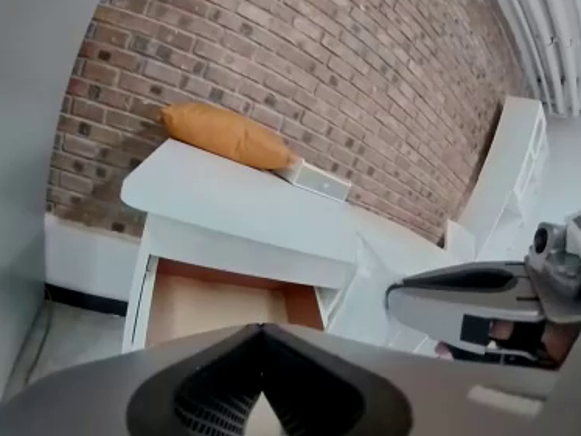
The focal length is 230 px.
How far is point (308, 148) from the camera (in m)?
0.875
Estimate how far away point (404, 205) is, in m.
1.204
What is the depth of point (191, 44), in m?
0.609
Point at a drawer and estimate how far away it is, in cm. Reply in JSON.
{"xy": [185, 300], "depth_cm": 38.1}
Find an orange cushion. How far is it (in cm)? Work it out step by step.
Location: (202, 126)
Opposite edges: (164, 110), (295, 159)
Size in pixels = √((295 − 164)² + (159 − 110)²) = 140 px
Actual size ≈ 37.3 cm
Distance = focal length × actual size ÷ size in pixels = 230 × 37.3 ÷ 140 = 61.3 cm
